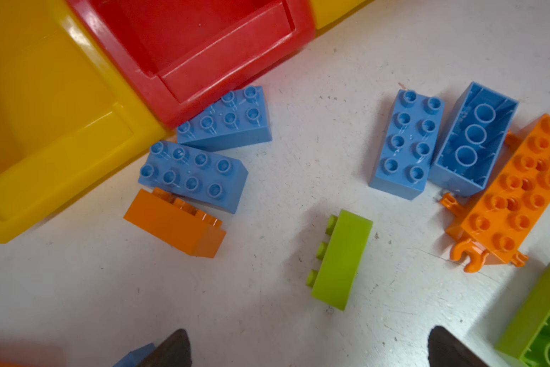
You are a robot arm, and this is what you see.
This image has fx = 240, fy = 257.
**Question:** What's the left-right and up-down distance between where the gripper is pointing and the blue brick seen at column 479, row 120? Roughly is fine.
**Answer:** Right 11 centimeters; up 7 centimeters.

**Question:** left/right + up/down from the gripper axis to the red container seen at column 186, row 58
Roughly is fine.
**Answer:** Left 7 centimeters; up 10 centimeters.

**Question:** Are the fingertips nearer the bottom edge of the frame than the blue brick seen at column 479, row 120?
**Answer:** Yes.

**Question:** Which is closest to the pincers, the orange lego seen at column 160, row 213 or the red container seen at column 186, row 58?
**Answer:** The orange lego.

